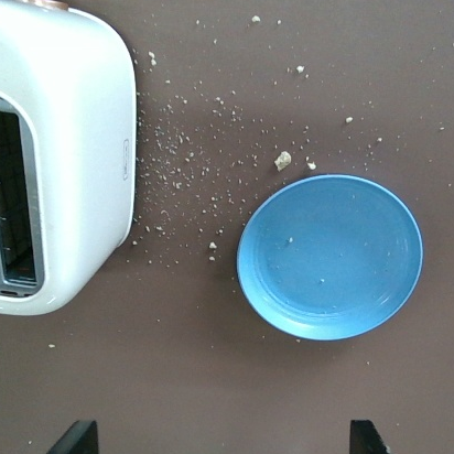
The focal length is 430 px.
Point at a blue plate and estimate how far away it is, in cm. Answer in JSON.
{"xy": [331, 257], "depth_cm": 47.7}
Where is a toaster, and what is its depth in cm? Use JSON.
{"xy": [32, 75], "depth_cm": 25.7}
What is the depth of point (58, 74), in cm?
26.7
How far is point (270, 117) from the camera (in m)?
0.415
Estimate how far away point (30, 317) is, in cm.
53.4
